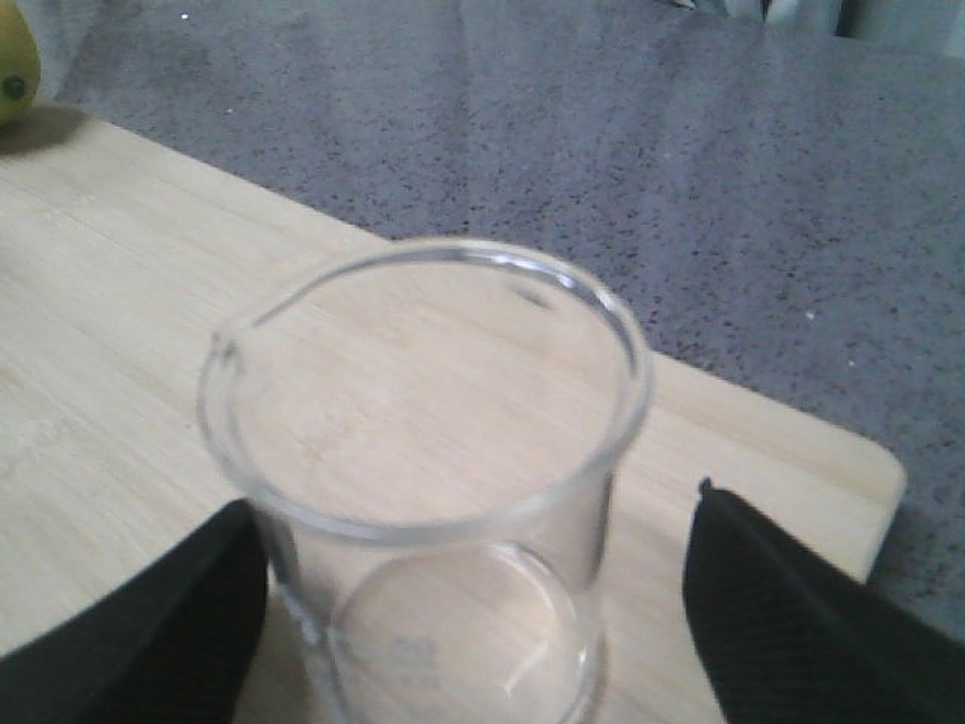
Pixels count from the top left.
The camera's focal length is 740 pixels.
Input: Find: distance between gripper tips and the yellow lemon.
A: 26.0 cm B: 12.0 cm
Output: A
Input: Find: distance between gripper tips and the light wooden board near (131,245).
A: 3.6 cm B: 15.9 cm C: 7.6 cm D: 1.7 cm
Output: B
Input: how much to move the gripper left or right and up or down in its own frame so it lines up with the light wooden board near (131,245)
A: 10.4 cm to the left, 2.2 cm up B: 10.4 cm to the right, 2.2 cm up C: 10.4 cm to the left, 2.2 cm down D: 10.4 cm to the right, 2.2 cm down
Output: A
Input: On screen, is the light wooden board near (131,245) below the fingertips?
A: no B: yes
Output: A
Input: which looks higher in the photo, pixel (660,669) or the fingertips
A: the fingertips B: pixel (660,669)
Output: A
